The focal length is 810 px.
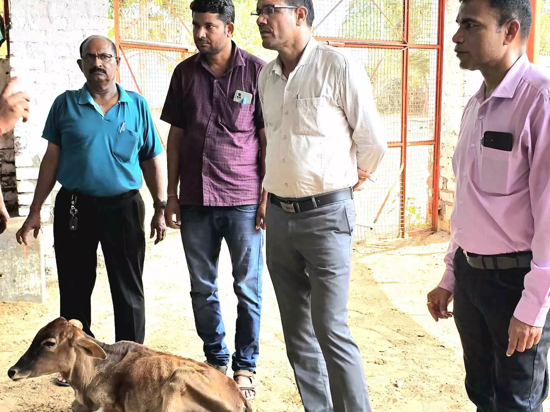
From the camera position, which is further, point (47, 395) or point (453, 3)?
point (453, 3)

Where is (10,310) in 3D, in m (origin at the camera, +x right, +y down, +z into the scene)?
(-2.11, 0.83, 6.42)

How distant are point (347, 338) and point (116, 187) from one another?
1.82 m

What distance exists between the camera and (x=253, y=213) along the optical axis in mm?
4729

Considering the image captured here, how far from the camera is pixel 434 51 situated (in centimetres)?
997

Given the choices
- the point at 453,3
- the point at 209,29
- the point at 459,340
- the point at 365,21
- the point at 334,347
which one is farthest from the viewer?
the point at 365,21

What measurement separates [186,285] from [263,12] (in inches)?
160

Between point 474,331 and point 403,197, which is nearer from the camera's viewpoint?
point 474,331

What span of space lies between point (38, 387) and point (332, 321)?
2.26 meters

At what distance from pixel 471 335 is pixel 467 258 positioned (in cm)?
28

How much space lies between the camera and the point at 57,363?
4245mm

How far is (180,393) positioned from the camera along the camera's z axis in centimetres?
409

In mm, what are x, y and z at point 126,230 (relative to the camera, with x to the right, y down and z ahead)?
(-875, 146, 4750)

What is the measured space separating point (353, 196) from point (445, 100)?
240 inches

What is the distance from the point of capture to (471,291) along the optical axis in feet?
9.07

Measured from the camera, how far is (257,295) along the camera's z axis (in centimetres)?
482

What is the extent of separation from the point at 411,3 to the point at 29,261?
17.8ft

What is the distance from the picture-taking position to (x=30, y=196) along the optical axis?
6.97 m

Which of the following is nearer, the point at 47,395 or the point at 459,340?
the point at 47,395

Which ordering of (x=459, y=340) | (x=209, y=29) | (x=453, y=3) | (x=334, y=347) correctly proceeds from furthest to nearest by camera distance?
(x=453, y=3) > (x=459, y=340) > (x=209, y=29) > (x=334, y=347)

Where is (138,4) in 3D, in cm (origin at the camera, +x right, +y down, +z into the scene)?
(-195, -287, 1160)

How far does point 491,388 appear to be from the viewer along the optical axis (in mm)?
2870

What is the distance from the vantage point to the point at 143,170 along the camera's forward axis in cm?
502
